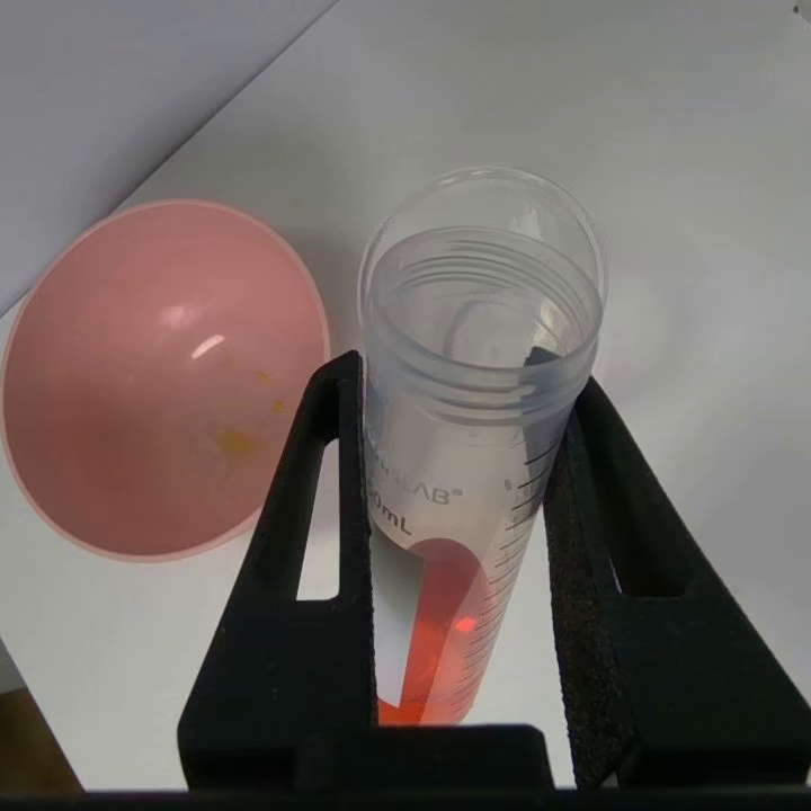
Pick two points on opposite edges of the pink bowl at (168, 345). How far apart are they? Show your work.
Physical size ≈ 15.0 cm
Edges: (80, 545), (229, 208)
Size in pixels = √((229 − 80)² + (545 − 208)²) = 368 px
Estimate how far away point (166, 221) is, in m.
0.313
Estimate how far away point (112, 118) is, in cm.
35.9
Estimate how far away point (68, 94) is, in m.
0.332
